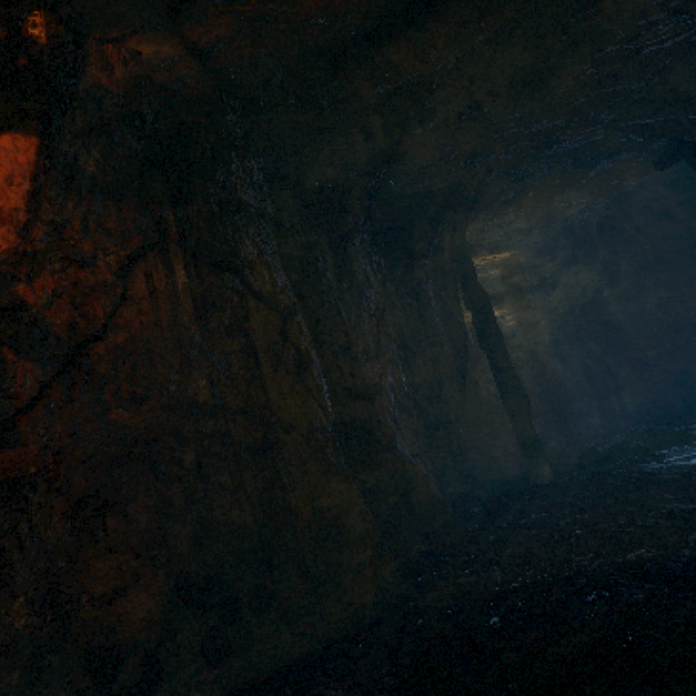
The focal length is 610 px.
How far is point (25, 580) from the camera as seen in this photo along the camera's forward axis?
3372 millimetres

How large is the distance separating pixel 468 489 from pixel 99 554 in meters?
6.94

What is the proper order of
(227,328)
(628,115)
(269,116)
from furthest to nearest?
(628,115) > (269,116) > (227,328)

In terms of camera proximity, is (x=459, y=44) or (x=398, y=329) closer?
(x=459, y=44)

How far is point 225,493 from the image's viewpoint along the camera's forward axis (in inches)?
188

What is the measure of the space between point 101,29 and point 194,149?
1.40 m

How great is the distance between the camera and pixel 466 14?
16.4 feet

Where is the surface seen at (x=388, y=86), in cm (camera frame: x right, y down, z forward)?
(38, -250, 566)

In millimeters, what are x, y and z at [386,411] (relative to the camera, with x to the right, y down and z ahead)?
(403, 698, 7178)

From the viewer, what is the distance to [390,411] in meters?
7.45

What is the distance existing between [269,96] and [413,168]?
313cm

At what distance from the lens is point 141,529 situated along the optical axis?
13.5 feet

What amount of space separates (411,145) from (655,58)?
2.86 metres

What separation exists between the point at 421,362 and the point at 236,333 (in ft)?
14.8

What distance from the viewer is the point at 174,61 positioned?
4.55 m

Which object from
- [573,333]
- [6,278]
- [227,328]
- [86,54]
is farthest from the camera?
[573,333]

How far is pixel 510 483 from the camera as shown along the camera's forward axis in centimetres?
1044

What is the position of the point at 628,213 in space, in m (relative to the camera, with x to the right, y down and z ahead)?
(5.79, -2.87, 13.37)

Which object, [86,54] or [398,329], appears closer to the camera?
[86,54]

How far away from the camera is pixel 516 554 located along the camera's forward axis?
6040 mm

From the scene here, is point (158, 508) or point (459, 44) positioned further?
point (459, 44)

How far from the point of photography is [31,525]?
11.2 ft

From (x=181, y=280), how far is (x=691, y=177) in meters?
11.8
